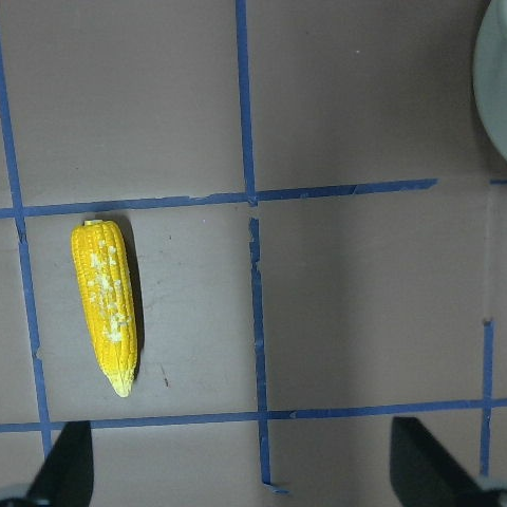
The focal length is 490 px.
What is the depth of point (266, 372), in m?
0.527
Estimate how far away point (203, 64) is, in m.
0.465
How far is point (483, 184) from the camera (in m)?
0.483
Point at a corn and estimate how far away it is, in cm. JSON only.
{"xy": [98, 252], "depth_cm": 46.0}
